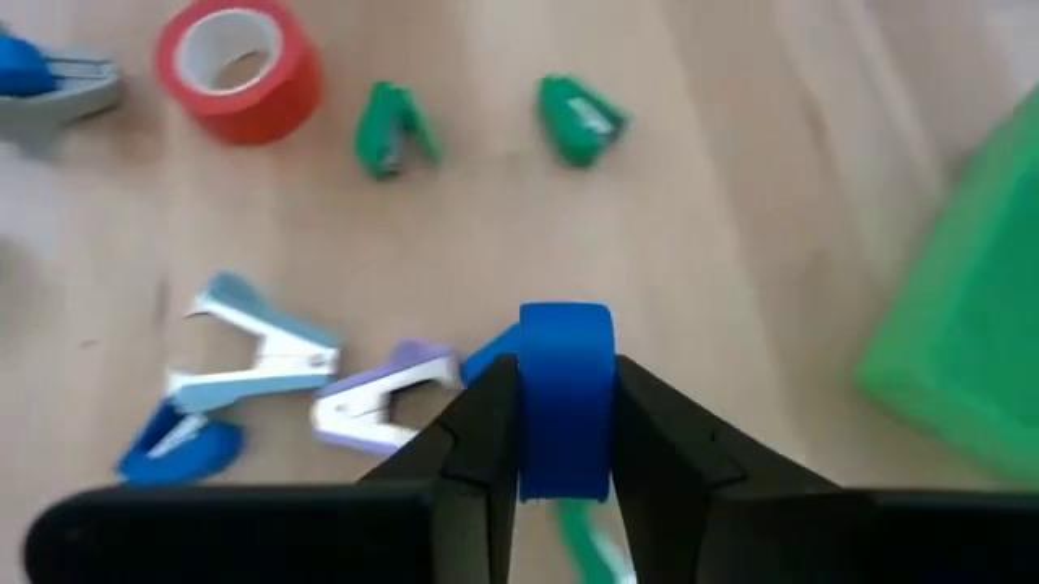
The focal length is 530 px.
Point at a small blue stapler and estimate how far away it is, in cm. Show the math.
Pixel: (567, 390)
Endpoints: (565, 302), (565, 497)
Size in the image = 497 - 302 = 195 px
Actual size ≈ 3.8 cm
Distance from the camera = focal length * actual size / size in the image = 530 * 3.8 / 195 = 10.3 cm
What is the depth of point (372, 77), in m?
0.241
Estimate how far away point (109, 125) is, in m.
0.237
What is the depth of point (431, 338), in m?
0.208
